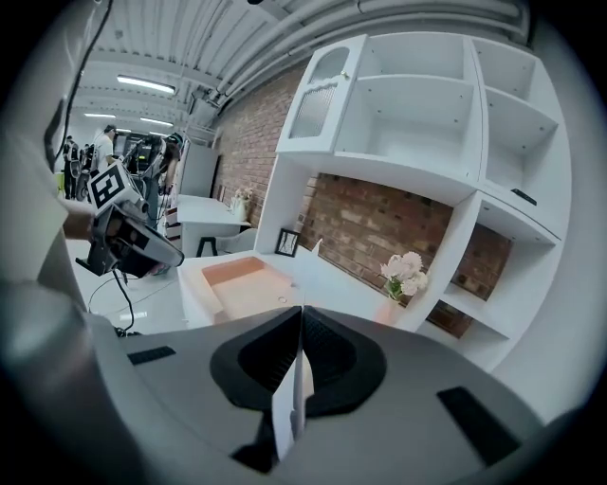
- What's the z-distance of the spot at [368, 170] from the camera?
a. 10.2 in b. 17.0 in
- b.
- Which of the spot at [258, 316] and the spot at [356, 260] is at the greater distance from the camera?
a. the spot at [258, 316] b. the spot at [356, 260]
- b.
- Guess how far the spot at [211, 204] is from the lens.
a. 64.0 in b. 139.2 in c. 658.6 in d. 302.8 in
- a.
